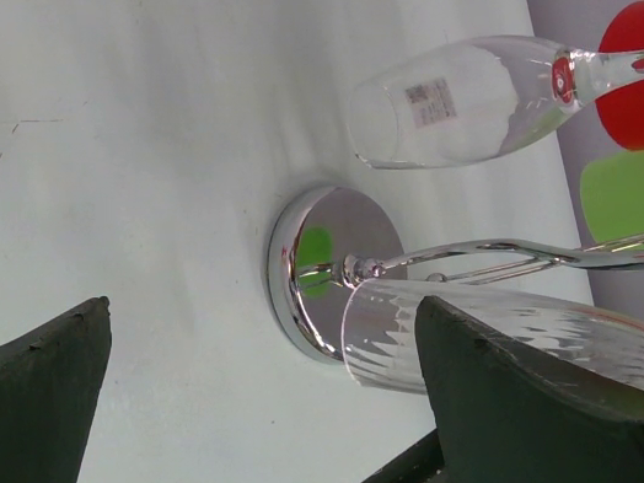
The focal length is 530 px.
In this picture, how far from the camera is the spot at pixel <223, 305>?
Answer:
0.364m
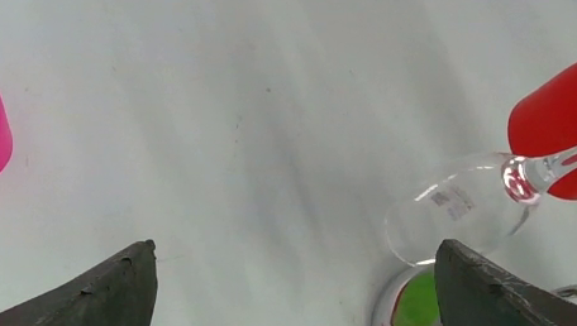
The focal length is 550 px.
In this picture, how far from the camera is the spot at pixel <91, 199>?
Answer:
0.432m
